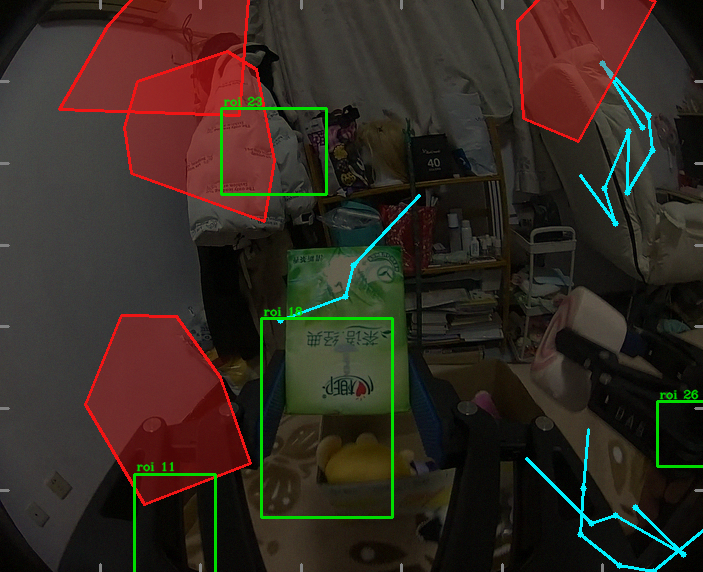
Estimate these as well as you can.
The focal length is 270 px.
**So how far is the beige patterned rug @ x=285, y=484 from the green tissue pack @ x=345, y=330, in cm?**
about 35.5 cm

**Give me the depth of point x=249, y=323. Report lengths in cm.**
about 97.4 cm

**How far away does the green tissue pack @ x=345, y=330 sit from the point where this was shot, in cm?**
about 10.8 cm

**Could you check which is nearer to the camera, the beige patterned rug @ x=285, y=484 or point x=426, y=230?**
the beige patterned rug @ x=285, y=484

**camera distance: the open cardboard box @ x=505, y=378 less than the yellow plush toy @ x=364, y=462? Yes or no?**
no

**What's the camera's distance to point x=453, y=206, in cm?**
about 111.9 cm

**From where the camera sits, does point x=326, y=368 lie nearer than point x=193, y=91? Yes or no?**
yes

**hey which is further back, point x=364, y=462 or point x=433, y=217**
point x=433, y=217

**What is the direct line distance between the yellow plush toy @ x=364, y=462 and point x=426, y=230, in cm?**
about 85.6 cm

